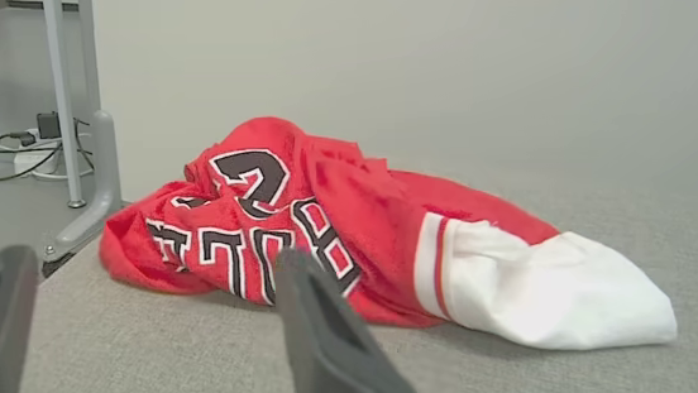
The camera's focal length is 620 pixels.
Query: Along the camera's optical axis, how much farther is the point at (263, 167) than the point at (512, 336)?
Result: Close to 3.7 inches.
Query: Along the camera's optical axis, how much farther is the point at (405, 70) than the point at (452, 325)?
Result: Close to 19.7 inches.
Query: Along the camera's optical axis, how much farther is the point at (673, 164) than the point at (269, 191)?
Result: Close to 16.3 inches.
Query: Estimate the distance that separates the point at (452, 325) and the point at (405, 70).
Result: Roughly 21.5 inches.
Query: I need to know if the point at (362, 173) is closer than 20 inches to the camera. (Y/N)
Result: Y.
